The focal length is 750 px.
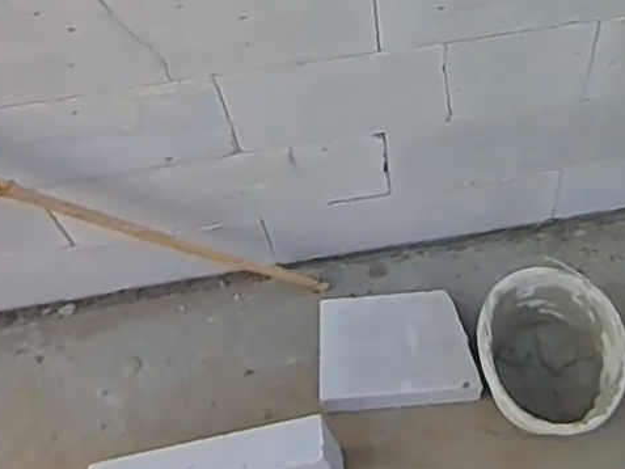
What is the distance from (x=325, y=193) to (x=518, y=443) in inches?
23.49

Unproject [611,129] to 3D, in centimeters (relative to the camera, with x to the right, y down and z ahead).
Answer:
(56.7, -19.9, 135.9)

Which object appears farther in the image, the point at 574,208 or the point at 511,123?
the point at 574,208

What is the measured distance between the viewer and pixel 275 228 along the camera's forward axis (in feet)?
5.128

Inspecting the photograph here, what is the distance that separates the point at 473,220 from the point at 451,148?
27.5 centimetres

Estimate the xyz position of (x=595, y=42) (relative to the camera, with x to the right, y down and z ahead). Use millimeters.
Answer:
(465, -314, 1162)

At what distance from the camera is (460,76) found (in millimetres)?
1211

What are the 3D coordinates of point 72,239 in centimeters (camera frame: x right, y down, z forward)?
(-45.5, 0.0, 153.0)

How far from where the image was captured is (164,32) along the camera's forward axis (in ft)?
3.566

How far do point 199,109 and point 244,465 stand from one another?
1.907ft

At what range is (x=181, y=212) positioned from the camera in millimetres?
1475

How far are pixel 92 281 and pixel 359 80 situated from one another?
79.4cm

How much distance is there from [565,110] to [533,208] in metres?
0.333

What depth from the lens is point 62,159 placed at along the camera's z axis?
131.0 centimetres

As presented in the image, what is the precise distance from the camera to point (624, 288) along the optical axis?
157.0 cm

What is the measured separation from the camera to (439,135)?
1.340m

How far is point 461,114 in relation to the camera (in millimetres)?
1293

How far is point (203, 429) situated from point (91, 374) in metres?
0.272

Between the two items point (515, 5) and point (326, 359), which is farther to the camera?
point (326, 359)

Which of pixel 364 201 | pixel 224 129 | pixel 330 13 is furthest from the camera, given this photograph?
pixel 364 201

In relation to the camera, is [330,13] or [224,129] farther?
[224,129]

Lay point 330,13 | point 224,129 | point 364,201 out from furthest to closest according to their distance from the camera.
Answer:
point 364,201, point 224,129, point 330,13

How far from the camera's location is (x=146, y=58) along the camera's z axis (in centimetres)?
112.7
